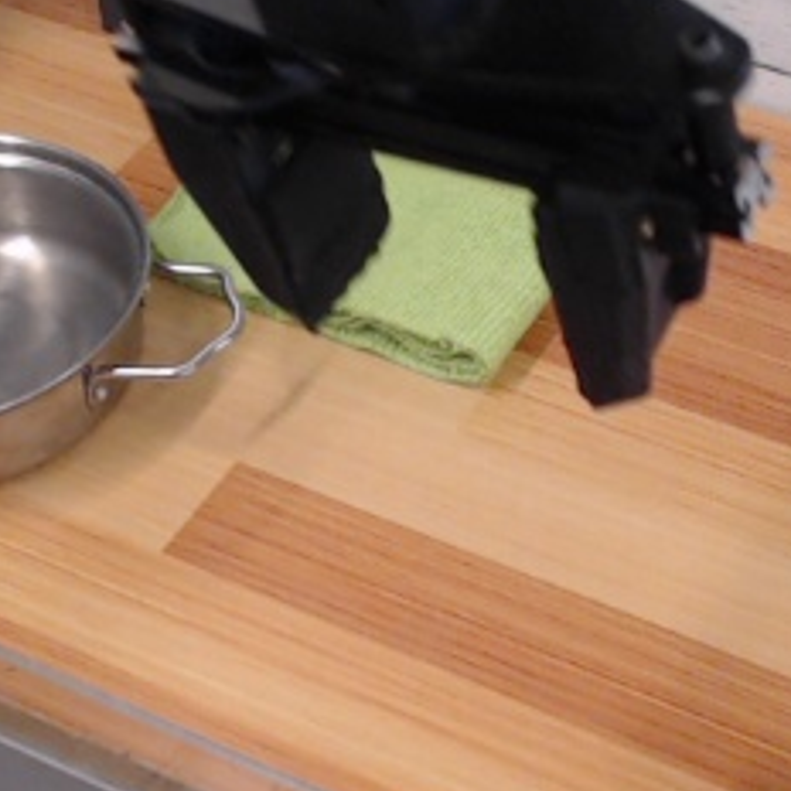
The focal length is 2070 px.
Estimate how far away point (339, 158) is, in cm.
32.1
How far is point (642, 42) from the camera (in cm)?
25.6
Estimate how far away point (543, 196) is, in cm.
26.8
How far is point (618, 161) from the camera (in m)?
0.264
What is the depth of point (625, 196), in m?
0.261
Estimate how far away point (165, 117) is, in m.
0.294
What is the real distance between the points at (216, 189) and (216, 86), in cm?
1.7
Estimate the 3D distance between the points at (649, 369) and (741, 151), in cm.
4.0
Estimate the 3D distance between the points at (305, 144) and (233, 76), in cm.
2.2
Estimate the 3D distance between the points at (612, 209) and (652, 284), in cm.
1.7
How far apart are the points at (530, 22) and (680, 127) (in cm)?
2.4
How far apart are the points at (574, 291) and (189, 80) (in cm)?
6.2
